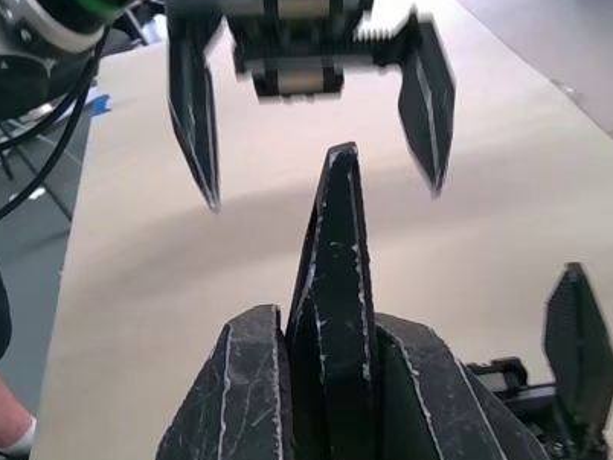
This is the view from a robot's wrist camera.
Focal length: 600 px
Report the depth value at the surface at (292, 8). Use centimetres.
22.2 centimetres.
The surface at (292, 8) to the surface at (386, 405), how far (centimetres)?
18.0 centimetres.
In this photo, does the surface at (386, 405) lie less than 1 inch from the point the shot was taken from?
Nope.
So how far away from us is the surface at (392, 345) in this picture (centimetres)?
7.7 centimetres.
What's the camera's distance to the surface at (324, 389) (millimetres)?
75 millimetres.
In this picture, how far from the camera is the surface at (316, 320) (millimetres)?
77 millimetres.
